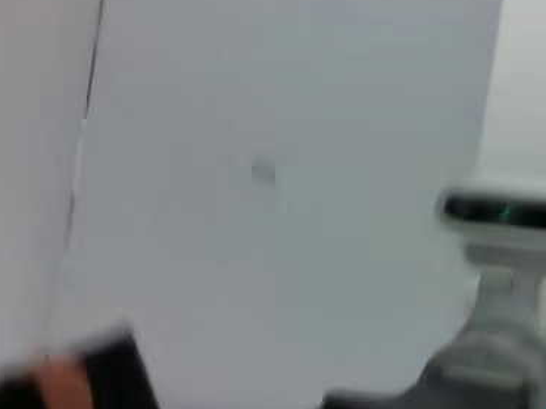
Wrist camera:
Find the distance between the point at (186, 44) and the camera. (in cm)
Approx. 90.2 cm

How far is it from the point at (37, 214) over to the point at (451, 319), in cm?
Approx. 40.8 cm

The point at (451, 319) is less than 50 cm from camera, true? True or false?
False

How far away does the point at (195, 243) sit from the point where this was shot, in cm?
Approx. 91.6 cm

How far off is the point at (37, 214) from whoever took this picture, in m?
Approx. 0.846 m

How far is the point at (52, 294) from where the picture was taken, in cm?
Approx. 90.7 cm

